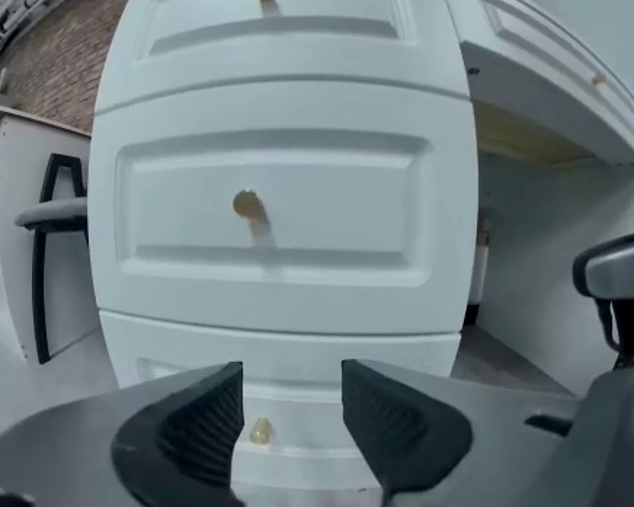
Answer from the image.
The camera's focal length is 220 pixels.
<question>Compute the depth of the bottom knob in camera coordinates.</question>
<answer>The depth is 18.4 cm.</answer>
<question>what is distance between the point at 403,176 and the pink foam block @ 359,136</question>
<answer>I don't see the pink foam block anywhere in the frame.</answer>
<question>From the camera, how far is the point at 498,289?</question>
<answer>74.1 cm.</answer>
